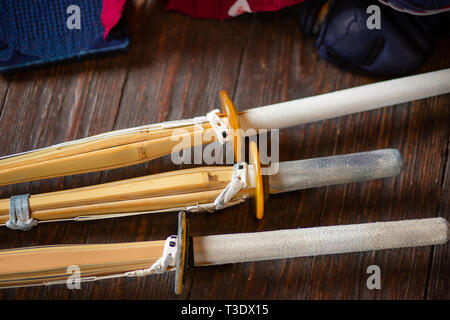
How far off is the surface at (148, 62) from whoever took this picture?
[A] 23.0 centimetres [B] 87.4 centimetres [C] 44.8 centimetres
B
distance camera the gray worn grip
[A] 74.6 centimetres [B] 35.6 centimetres
A
What's the distance from my viewpoint to the white leather handle wrap at pixel (318, 240)?
[A] 155.5 centimetres [B] 333.1 centimetres [C] 713.2 centimetres [D] 72.6 centimetres
D
